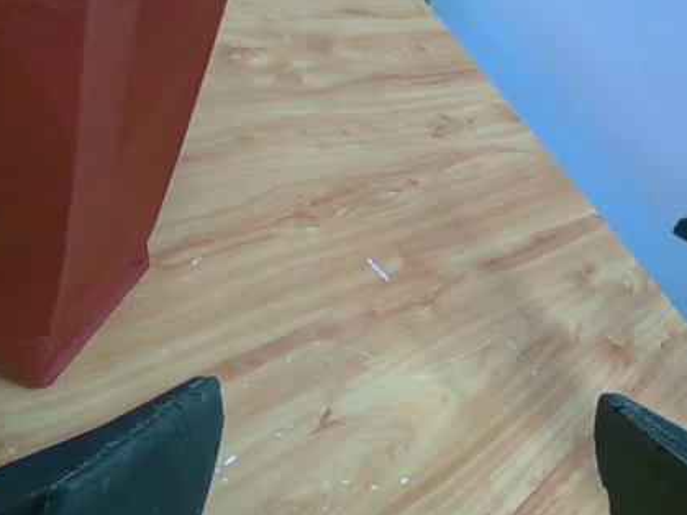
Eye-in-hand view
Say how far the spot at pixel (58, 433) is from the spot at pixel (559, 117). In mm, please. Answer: Just about 729 millimeters.
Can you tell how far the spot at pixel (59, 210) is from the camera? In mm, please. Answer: 277 millimeters or so.
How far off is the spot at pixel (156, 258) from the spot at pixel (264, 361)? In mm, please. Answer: Roughly 105 millimeters.
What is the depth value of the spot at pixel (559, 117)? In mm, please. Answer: Estimated at 860 millimeters.
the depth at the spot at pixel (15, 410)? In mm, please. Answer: I'd estimate 366 millimeters.
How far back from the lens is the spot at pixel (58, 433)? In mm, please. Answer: Approximately 368 millimeters.
